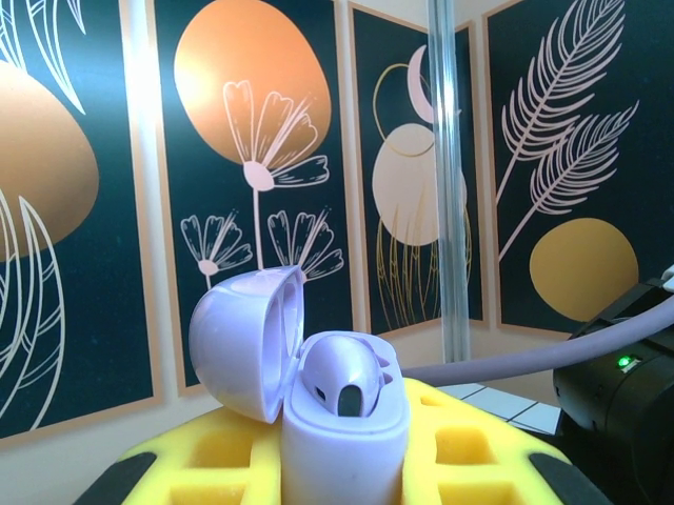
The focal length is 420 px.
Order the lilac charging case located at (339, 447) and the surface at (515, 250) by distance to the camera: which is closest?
lilac charging case located at (339, 447)
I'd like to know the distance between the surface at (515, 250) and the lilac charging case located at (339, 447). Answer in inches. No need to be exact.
33
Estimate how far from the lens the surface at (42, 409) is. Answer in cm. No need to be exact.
48
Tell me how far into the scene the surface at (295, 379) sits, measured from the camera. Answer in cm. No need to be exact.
7
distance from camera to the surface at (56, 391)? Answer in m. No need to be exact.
0.49
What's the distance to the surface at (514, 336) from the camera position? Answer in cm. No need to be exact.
82
